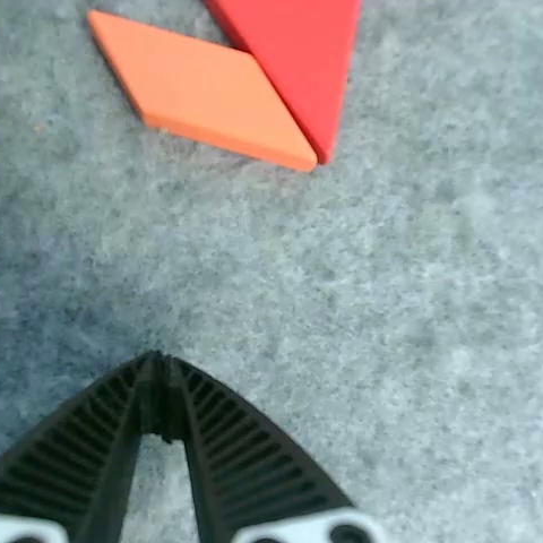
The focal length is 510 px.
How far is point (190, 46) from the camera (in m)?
0.139
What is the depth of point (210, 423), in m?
0.100
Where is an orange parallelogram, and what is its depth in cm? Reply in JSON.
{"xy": [205, 91], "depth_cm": 13.7}
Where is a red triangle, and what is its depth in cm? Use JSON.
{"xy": [301, 40], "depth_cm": 14.1}
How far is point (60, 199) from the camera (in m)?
0.141
